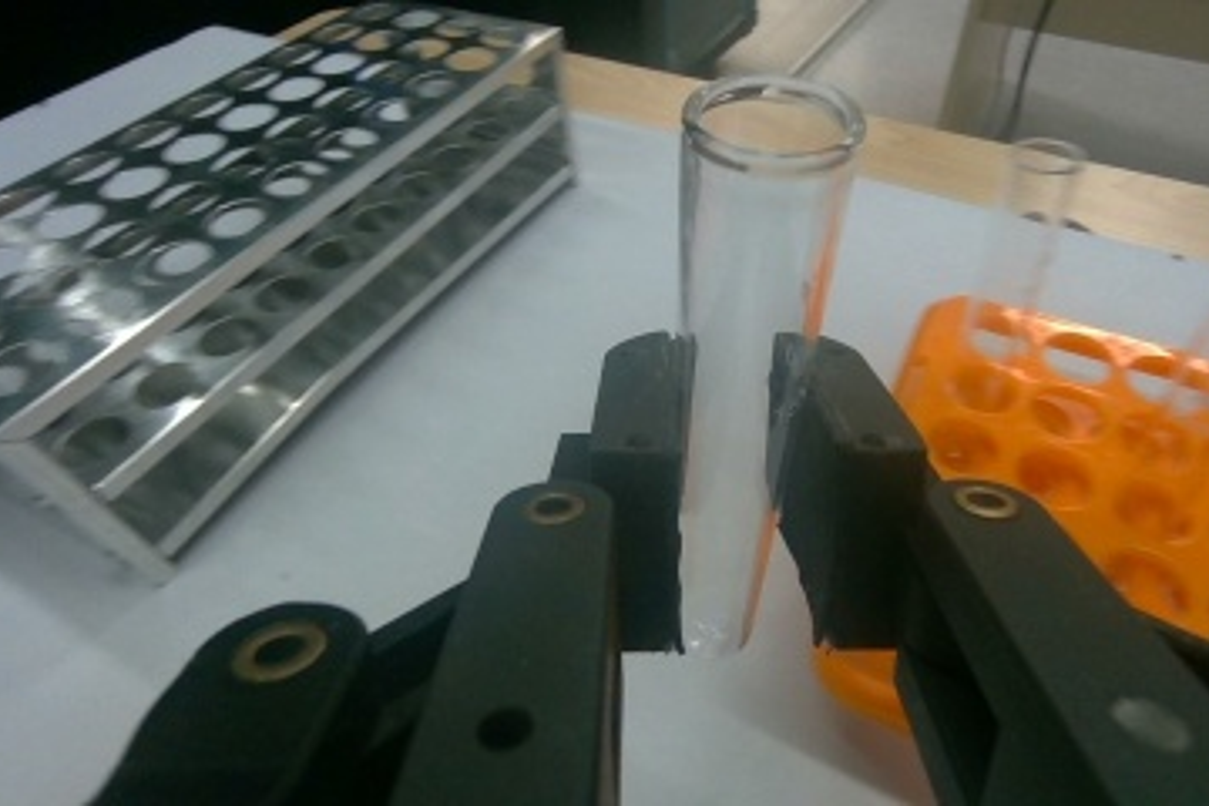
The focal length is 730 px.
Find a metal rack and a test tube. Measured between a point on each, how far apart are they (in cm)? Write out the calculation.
Metal rack: at (203, 263), depth ≈ 20.5 cm
Test tube: at (760, 250), depth ≈ 7.7 cm
Offset across the image ≈ 14.4 cm
Depth offset = 20.5 - 7.7 = 12.8 cm
Total distance = √(offset across the image² + depth offset²) = √(14.4² + 12.8²) = 19.3 cm
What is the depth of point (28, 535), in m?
0.233
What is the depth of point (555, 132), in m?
0.331
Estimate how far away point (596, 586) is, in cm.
6.3
